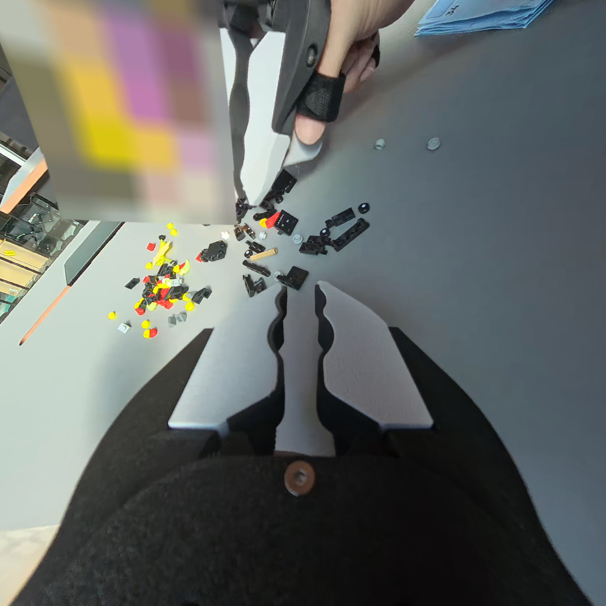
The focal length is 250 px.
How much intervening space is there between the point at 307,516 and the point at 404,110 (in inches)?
10.67

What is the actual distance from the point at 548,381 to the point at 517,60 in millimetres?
220

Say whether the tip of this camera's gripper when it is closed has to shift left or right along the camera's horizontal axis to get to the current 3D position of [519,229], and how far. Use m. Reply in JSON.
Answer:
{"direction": "right", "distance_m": 0.113}

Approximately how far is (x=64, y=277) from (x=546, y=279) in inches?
24.74

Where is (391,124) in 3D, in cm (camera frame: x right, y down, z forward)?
(7.3, -14.8, 21.2)

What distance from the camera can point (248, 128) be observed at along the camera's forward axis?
0.520ft

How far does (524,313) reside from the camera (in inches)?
4.59

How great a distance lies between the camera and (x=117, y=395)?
234 millimetres

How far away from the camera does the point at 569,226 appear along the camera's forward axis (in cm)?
12.2

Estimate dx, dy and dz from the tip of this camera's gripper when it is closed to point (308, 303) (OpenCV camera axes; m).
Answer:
(0.004, 0.010, 0.032)

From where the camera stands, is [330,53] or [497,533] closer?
[497,533]

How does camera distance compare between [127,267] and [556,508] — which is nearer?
[556,508]

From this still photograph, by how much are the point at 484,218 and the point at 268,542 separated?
0.172 metres

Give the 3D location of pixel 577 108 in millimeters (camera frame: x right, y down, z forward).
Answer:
(155, -110, 144)

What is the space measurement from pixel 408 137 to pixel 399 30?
0.170 meters

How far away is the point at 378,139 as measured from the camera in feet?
0.662

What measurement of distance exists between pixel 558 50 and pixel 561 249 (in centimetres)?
15.2

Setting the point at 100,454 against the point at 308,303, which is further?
the point at 308,303

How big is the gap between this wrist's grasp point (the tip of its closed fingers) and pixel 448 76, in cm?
21.6

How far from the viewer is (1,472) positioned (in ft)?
0.893

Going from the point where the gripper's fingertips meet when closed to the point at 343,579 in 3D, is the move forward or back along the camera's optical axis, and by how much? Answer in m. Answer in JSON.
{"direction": "back", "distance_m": 0.105}

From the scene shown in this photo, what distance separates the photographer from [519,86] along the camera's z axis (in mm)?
168

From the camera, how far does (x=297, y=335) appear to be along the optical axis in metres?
0.170

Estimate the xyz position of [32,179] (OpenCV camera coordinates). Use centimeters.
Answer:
(-127.4, -58.1, 119.6)

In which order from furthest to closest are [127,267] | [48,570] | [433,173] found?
[127,267] > [433,173] > [48,570]

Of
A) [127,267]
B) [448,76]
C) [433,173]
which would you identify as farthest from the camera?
[127,267]

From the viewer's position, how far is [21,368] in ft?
1.207
